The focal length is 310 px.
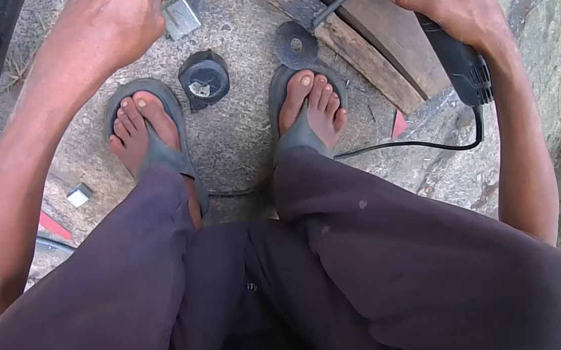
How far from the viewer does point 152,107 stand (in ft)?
1.14

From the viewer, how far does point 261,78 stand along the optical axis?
0.39 metres

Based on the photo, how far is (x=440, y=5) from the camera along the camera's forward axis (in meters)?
0.20

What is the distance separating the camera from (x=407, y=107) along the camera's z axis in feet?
1.28

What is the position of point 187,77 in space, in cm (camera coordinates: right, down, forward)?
(-10.2, -11.2, 32.8)

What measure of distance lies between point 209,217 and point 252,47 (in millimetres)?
285

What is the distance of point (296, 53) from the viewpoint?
1.155 ft

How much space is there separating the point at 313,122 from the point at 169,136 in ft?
0.59

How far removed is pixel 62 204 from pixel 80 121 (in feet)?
0.57

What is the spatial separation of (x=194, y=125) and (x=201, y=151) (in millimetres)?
43

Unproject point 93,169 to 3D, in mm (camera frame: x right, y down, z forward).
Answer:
(-279, -10, 408)

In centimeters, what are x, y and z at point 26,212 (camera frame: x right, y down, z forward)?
(-18.2, 2.7, 16.9)

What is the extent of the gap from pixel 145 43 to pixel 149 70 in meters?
0.17

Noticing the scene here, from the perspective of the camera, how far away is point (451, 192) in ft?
1.94

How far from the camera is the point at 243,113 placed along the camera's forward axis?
1.353 ft

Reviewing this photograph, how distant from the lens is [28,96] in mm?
144

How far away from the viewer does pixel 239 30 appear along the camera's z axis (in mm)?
343
